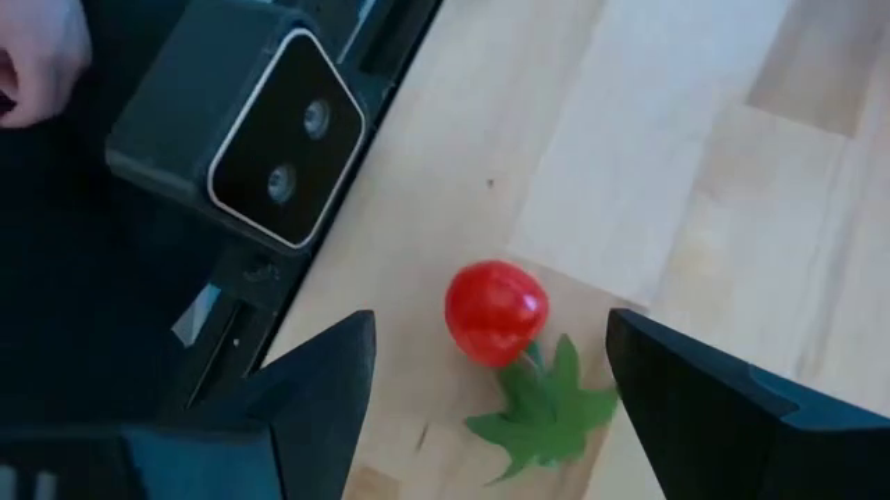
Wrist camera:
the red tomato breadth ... 0.025 m.
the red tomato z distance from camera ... 0.111 m.
